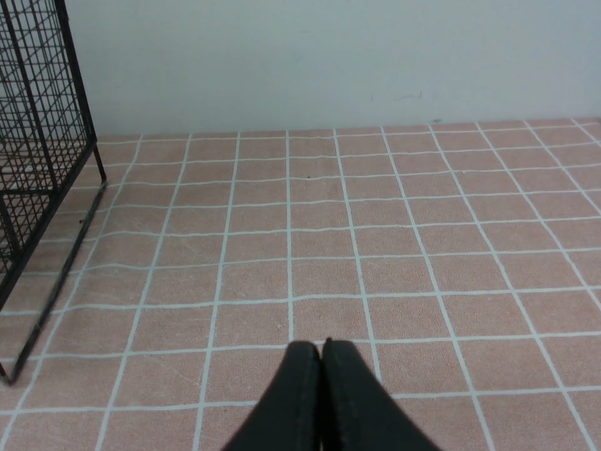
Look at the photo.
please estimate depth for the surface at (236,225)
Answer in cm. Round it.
53cm
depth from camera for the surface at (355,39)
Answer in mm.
648mm
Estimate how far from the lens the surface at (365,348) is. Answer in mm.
402mm
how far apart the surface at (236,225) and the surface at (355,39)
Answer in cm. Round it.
27cm
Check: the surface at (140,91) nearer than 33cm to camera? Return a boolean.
False
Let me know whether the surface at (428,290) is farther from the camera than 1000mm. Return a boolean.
False
